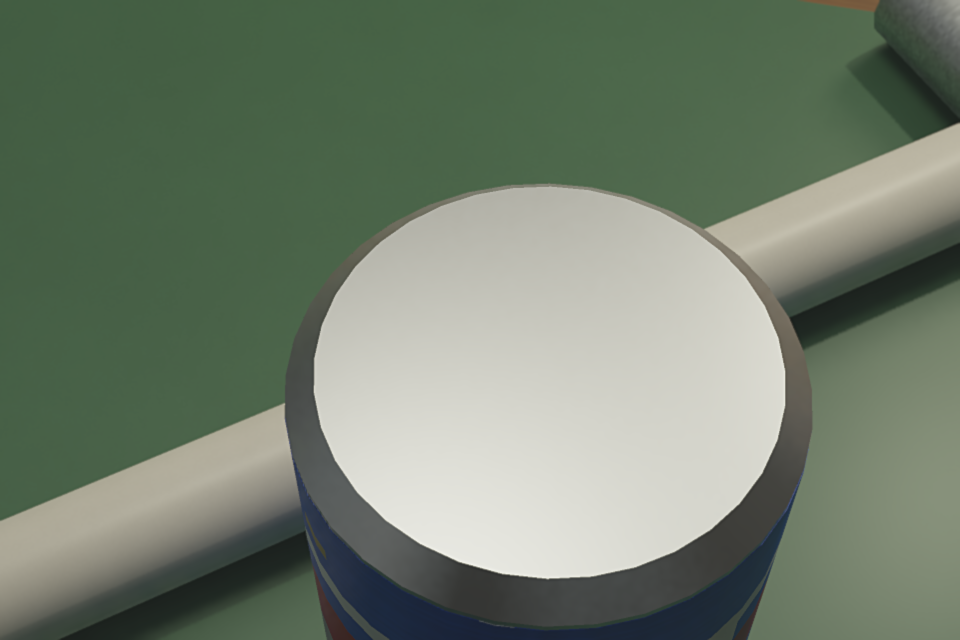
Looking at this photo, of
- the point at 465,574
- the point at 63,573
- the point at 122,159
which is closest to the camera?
the point at 465,574

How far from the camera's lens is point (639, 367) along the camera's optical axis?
0.622 ft

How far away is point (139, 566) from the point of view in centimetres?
28.7

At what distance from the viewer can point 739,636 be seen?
0.21 meters

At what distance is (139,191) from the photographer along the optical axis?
0.37 m

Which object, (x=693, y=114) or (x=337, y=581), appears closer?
(x=337, y=581)

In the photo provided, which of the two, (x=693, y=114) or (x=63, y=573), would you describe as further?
(x=693, y=114)

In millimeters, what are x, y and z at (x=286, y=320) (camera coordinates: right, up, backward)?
(-43, 0, -344)

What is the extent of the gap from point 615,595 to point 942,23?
0.24m

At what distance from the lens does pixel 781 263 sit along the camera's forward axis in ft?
1.06

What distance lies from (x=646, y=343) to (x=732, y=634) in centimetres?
4.1

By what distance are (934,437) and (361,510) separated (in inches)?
7.25

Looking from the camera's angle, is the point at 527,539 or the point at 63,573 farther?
the point at 63,573

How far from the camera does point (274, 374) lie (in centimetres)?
33.6

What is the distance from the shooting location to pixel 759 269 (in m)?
0.32

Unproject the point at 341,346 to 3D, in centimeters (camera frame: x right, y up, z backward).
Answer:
(-1.7, -0.3, -19.1)

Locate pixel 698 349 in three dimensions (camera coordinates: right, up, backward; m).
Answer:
(0.027, -0.004, -0.191)

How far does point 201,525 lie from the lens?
29.0cm

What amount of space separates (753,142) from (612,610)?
0.22 metres

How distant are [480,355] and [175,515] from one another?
0.386 ft

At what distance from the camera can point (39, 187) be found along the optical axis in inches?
14.47

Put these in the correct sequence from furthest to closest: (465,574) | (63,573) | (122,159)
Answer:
(122,159), (63,573), (465,574)

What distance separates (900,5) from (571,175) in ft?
0.30
